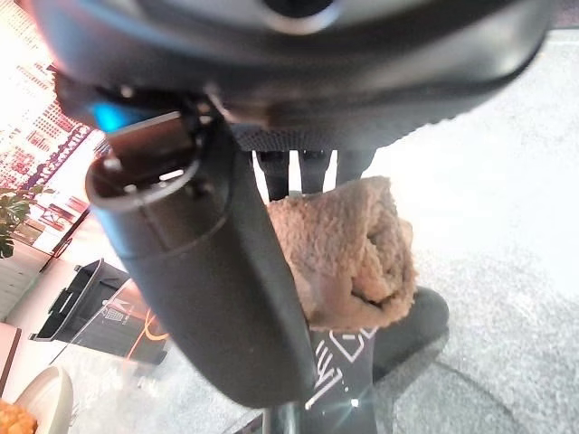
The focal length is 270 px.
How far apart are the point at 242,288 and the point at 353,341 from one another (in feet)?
0.34

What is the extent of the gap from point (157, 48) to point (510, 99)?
81.3cm

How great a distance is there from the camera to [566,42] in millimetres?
592

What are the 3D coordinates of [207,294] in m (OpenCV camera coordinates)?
(-0.019, 0.016, 0.063)

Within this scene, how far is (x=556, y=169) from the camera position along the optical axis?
0.47 metres

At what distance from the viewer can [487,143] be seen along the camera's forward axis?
1.917 ft

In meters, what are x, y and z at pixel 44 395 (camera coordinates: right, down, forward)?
(-0.291, 0.204, 0.320)

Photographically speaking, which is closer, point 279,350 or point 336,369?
point 279,350

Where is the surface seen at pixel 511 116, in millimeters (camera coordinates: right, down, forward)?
(481, -235, 584)

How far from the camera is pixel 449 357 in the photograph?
0.41 meters

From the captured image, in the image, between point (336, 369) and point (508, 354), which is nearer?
point (336, 369)

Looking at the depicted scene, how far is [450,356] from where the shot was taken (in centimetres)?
41.3

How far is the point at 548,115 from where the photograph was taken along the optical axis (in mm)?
529

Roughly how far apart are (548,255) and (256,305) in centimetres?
52.2

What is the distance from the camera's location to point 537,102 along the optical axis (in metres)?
0.56

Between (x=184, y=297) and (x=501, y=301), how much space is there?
0.50 meters

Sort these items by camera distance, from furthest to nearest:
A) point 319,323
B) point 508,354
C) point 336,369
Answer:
1. point 508,354
2. point 336,369
3. point 319,323

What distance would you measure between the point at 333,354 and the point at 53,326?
92.9 cm

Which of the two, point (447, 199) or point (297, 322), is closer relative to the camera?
point (297, 322)

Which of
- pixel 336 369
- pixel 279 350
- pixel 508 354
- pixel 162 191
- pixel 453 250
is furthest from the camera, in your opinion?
pixel 453 250

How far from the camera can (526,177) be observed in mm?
490

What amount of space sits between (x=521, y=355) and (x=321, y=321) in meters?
0.42

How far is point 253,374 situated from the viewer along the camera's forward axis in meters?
0.08
